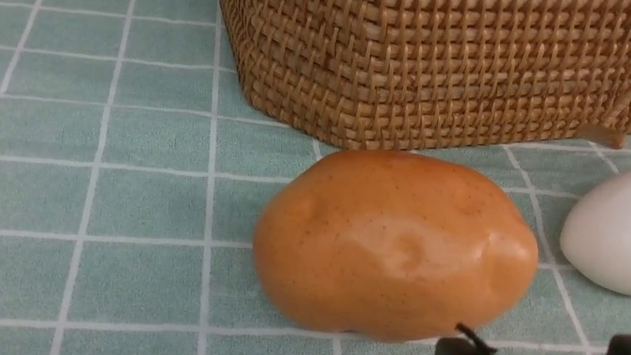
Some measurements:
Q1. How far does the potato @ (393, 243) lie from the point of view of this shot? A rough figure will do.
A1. 21 cm.

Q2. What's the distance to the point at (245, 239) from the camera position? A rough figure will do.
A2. 27 cm.

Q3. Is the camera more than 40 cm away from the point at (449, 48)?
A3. Nope.

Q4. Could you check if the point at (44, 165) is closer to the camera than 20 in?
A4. Yep.

